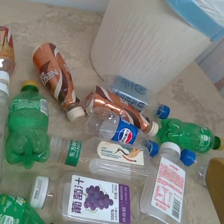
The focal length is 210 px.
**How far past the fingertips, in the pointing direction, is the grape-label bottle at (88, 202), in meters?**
Still 0.124 m.

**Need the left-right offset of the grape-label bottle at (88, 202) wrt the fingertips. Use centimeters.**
About 1.3 cm left, I think.

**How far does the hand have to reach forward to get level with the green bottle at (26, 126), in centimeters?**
18.1 cm forward.

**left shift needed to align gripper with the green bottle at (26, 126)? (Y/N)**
Y

